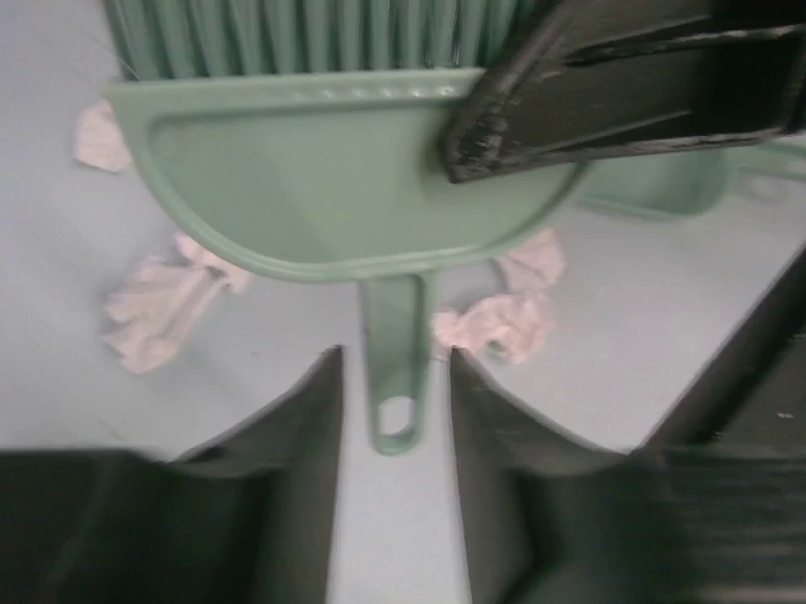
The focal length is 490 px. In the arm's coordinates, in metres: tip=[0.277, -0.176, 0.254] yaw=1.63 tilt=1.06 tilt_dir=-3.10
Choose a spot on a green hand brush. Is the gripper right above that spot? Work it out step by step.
Green hand brush: pixel (295, 164)
Where the gripper would land: (396, 381)
Offset right in the image ~ -0.025 m
Offset up in the image ~ 0.045 m
Image right, in the arm's axes = (cos(yaw), sin(yaw)) = (cos(1.63), sin(1.63)) = (-0.059, 0.998)
Image up, in the arm's axes = (-sin(yaw), cos(yaw)) = (-0.998, -0.059)
Move = offset right * image right + offset up * image up = -0.025 * (-0.059, 0.998) + 0.045 * (-0.998, -0.059) = (-0.043, -0.028) m
Target = tip + move = (0.277, -0.176) + (-0.043, -0.028) = (0.234, -0.204) m
Length of the move = sqrt((-0.043)**2 + (-0.028)**2) = 0.051 m
Lined up (within 0.02 m)? 0.051 >= 0.02, so no
